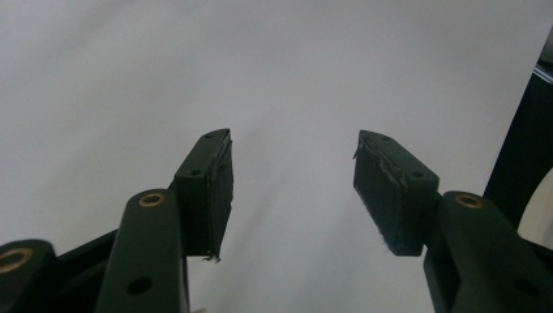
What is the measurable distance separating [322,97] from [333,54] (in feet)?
0.128

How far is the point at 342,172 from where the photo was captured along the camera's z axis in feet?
0.614

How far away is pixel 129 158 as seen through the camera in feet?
0.558

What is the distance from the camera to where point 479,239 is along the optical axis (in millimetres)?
61

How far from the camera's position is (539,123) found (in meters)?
0.229

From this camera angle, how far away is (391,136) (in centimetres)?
20.1

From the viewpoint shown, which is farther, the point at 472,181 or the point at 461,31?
the point at 461,31

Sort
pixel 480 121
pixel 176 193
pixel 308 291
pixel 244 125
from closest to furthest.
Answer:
pixel 176 193, pixel 308 291, pixel 244 125, pixel 480 121

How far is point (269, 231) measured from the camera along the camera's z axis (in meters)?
0.169

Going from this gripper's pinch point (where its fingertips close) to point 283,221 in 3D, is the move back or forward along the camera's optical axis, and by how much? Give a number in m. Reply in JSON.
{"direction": "forward", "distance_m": 0.065}

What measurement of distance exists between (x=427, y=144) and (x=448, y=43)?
98 millimetres

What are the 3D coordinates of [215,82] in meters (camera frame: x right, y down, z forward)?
(-0.042, -0.051, 0.193)

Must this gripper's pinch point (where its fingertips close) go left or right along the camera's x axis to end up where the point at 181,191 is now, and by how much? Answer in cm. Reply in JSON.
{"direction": "left", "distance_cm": 3.1}

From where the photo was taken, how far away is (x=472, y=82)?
22.6 cm

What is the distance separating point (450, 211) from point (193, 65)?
0.178 m

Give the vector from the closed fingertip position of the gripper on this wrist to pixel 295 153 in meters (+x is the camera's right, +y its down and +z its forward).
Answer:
(0.008, 0.002, 0.079)

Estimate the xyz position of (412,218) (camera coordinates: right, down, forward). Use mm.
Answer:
(38, 17, 79)

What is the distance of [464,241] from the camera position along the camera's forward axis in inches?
2.39

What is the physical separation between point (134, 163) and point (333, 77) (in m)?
0.147

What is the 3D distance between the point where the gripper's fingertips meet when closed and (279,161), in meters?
0.076

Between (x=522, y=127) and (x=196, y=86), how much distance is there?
0.825ft

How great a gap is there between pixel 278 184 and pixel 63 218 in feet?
0.402

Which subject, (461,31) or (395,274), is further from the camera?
(461,31)

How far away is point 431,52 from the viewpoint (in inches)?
9.02

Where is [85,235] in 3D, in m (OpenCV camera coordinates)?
(-0.105, 0.043, 0.154)

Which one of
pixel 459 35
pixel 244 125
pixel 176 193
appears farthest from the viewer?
pixel 459 35

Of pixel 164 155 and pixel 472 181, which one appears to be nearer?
pixel 164 155
